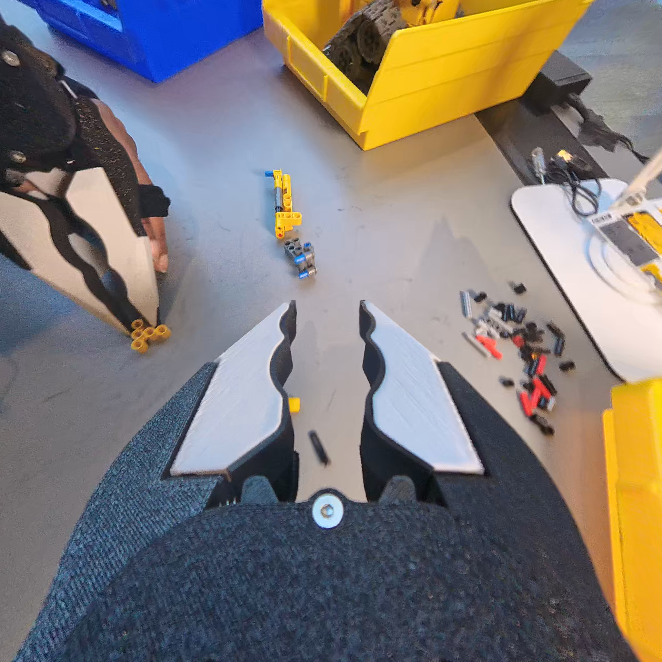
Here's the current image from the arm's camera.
Input: pixel x=368, y=443 vs pixel x=151, y=350, which is further away
Options: pixel x=151, y=350 | pixel x=368, y=443
Output: pixel x=151, y=350
Input: pixel x=341, y=126 vs pixel x=504, y=327, which is further away
Options: pixel x=341, y=126 | pixel x=504, y=327
Output: pixel x=341, y=126
Input: pixel x=425, y=429 vs pixel x=299, y=181, which is further away
Options: pixel x=425, y=429 | pixel x=299, y=181
Output: pixel x=299, y=181
